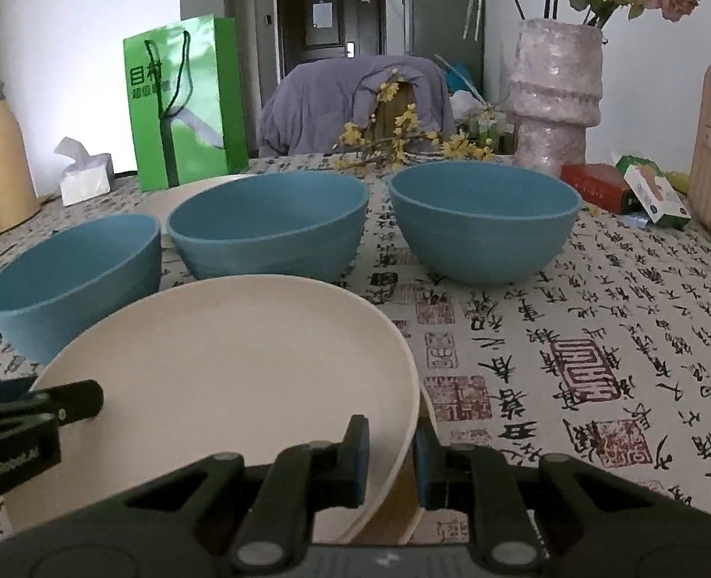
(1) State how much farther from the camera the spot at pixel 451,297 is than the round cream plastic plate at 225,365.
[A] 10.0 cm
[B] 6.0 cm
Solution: A
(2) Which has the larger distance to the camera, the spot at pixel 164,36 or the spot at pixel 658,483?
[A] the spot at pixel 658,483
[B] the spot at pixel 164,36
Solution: B
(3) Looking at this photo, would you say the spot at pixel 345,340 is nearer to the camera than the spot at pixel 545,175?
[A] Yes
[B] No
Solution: A
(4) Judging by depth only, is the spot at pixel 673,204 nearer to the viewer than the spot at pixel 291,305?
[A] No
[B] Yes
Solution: A
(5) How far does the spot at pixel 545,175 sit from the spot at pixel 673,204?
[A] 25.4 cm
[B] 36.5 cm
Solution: A
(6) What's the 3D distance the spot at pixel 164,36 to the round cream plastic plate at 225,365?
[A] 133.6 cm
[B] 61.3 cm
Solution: B
